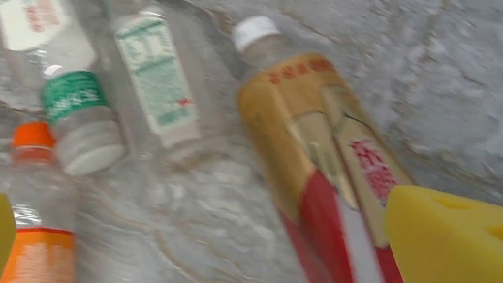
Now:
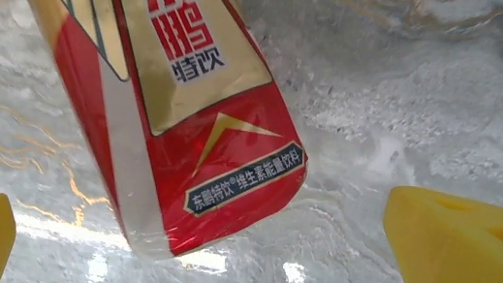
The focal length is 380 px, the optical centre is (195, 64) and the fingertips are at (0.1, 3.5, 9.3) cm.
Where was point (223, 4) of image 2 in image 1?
[400, 169]
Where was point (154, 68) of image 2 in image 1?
[370, 203]
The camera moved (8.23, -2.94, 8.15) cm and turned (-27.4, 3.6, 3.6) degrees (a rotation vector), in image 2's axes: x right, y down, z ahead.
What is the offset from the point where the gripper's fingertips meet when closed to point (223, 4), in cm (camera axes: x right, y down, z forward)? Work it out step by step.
In image 1: (400, 169)
Lens distortion: small
Corrected for the turn = (400, 169) rotated by (27.4, -3.6, -3.6) degrees = (369, -29)
Parallax in x = 369 - 223 = 146 px
Pixels from centre = 369 - 195 = 174 px
Depth = (focal length * move right - pixels from centre * move ahead) / parallax = (380 * 8.23 - 174 * 8.15) / 146 = (3127.4 - 1418.1) / 146 = 1709.3 / 146 = 11.7 cm
Right of the camera = (x - centre x) * depth / focal length = (223 - 195) * 11.7 / 380 = 0.9 cm
Down from the camera = (y - centre y) * depth / focal length = (4 - 64) * 11.7 / 380 = -1.8 cm
From the fingertips = (right, down, depth) - fingertips = (0.9, -1.8, 11.7) - (0.1, 3.5, 9.3) = (0.8, -5.3, 2.4) cm
Between the fingers? no
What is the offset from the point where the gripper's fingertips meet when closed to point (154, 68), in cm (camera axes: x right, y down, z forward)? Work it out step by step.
In image 1: (370, 203)
Lens distortion: small
Corrected for the turn = (370, 203) rotated by (27.4, -3.6, -3.6) degrees = (336, 5)
Parallax in x = 336 - 154 = 182 px
Pixels from centre = 336 - 195 = 141 px
Depth = (focal length * move right - pixels from centre * move ahead) / parallax = (380 * 8.23 - 141 * 8.15) / 182 = (3127.4 - 1149.15) / 182 = 1978.25 / 182 = 10.9 cm
Right of the camera = (x - centre x) * depth / focal length = (154 - 195) * 10.9 / 380 = -1.2 cm
Down from the camera = (y - centre y) * depth / focal length = (68 - 64) * 10.9 / 380 = 0.1 cm
From the fingertips = (right, down, depth) - fingertips = (-1.2, 0.1, 10.9) - (0.1, 3.5, 9.3) = (-1.3, -3.4, 1.6) cm
Between the fingers? no
